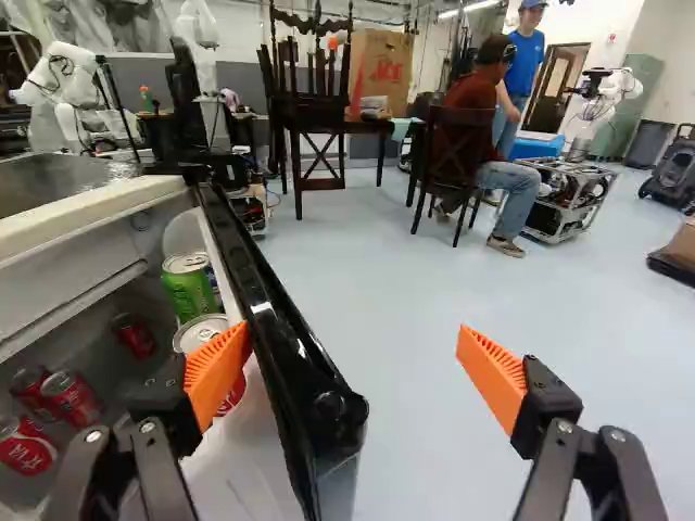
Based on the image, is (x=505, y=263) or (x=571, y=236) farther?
(x=571, y=236)

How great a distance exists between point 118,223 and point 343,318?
3.188 feet

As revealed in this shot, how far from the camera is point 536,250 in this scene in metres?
2.026

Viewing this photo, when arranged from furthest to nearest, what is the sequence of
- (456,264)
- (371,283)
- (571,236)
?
(571,236) > (456,264) > (371,283)

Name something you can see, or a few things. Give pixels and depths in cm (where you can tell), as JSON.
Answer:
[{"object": "red-and-white can", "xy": [201, 331]}, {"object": "dark wooden chair", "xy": [317, 130], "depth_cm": 188.4}, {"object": "green can", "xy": [190, 284]}]

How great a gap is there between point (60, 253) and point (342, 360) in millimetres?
895

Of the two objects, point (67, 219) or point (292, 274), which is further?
point (292, 274)

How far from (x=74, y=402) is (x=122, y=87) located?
346.3 centimetres

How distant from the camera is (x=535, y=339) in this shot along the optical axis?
48.91 inches

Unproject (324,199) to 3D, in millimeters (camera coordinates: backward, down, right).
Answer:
(-2701, -752, -356)

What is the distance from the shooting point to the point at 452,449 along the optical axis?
816 mm

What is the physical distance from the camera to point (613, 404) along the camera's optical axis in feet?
3.201

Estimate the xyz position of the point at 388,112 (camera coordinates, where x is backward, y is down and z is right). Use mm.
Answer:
(-2121, -1307, 245)

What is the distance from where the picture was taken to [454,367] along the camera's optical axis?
107.5 cm

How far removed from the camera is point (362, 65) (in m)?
2.103

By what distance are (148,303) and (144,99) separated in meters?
2.911

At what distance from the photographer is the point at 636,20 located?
421.5 cm

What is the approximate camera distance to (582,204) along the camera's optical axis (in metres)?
2.014
